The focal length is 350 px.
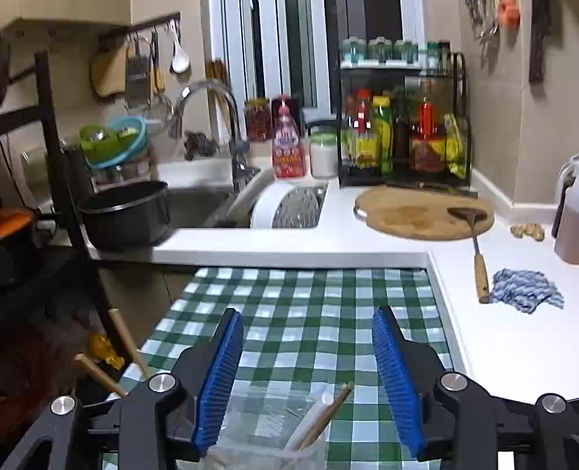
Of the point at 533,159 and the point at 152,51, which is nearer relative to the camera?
the point at 533,159

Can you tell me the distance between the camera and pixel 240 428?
371 mm

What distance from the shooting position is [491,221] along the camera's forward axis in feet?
2.30

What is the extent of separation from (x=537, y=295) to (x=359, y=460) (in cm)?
36.1

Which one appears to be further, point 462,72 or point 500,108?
point 462,72

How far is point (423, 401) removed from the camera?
72 millimetres

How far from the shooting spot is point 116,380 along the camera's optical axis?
2.816 ft

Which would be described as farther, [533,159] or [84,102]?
[84,102]

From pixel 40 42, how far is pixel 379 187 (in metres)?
1.26

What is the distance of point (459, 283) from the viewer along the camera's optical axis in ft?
1.73

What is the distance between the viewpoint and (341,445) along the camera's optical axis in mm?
344

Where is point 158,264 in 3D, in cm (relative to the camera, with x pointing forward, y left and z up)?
(77.7, 30.7, -6.9)

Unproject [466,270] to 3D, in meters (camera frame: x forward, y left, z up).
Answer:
(0.561, -0.314, -0.063)

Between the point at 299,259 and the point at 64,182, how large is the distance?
580mm

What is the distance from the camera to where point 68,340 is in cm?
80.6

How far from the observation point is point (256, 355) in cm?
50.2

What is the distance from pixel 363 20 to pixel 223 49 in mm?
531
